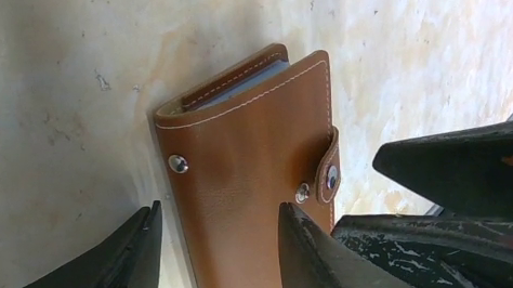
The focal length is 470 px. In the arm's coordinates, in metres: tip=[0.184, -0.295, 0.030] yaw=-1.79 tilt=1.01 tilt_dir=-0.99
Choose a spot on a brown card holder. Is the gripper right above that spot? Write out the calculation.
Brown card holder: pixel (249, 147)
Where the gripper would land: (205, 210)
Error right in the image ≈ 0.016 m
Error up in the image ≈ 0.019 m
Image right, in the arm's axes = (cos(yaw), sin(yaw)) = (cos(-1.79), sin(-1.79)) = (-0.217, -0.976)
Image up, in the arm's axes = (-sin(yaw), cos(yaw)) = (0.976, -0.217)
Move = error right × image right + error up × image up = 0.016 × (-0.217, -0.976) + 0.019 × (0.976, -0.217) = (0.015, -0.020) m
Target = tip + move = (0.184, -0.295) + (0.015, -0.020) = (0.199, -0.315) m
Length of the move = √(0.015² + (-0.020)²) = 0.025 m
Lined up (within 0.02 m)? 0.025 ≥ 0.02, so no
